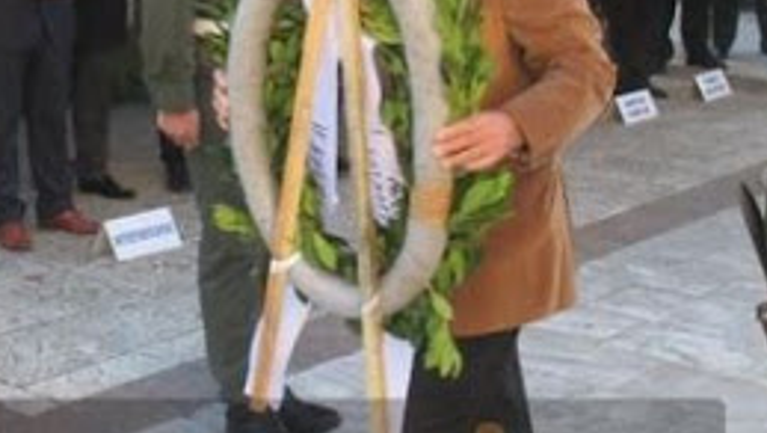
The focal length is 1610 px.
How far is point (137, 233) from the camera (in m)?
6.164
